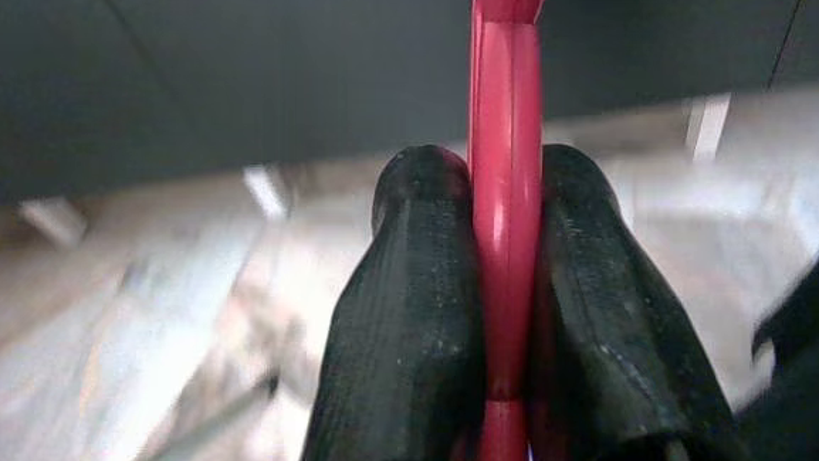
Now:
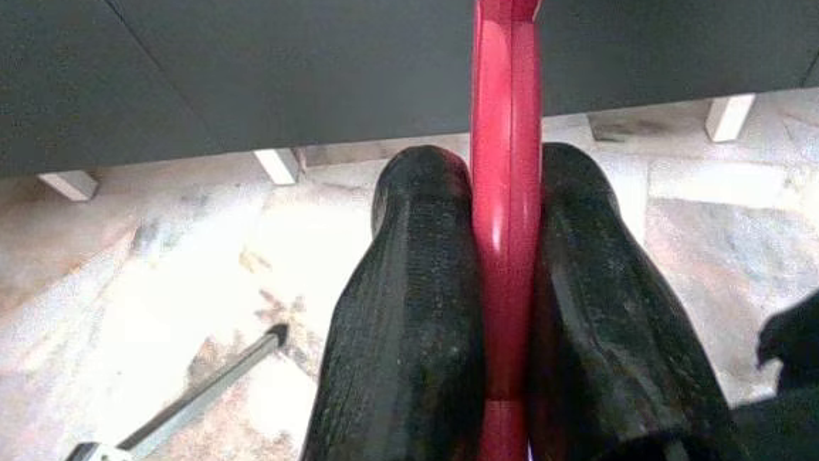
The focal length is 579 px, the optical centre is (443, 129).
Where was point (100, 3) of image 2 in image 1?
[110, 19]
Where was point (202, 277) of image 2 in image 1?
[194, 311]
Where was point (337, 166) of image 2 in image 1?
[330, 196]
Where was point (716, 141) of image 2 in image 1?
[695, 159]
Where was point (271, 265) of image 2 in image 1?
[265, 297]
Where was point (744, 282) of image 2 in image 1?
[734, 290]
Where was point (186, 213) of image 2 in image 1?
[178, 250]
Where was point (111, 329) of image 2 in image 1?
[99, 368]
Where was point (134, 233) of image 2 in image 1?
[124, 271]
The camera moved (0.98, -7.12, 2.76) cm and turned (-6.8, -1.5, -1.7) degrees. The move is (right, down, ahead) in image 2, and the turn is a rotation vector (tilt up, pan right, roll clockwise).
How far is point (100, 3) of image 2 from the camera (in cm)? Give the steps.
Match in image 1: (110, 19)
Lens distortion: small
With the camera's turn undone = (110, 19) rotated by (6.8, 1.5, 1.7) degrees = (124, -62)
Shift in y = -62 − 3 = -65 px
Pixels from centre = -62 − 129 = -191 px
Depth = (focal length × move down − pixels from centre × move ahead) ÷ shift = (579 × (-7.12) − (-191) × 2.76) ÷ (-65) = (-4122.48 − (-527.16)) ÷ (-65) = -3595.32 ÷ (-65) = 55.3 cm
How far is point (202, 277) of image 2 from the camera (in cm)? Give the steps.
Match in image 1: (194, 311)
Lens distortion: small
With the camera's turn undone = (194, 311) rotated by (6.8, 1.5, 1.7) degrees = (214, 230)
Shift in y = 230 − 277 = -47 px
Pixels from centre = 230 − 129 = 101 px
Depth = (focal length × move down − pixels from centre × move ahead) ÷ shift = (579 × (-7.12) − 101 × 2.76) ÷ (-47) = (-4122.48 − 278.76) ÷ (-47) = -4401.24 ÷ (-47) = 93.6 cm
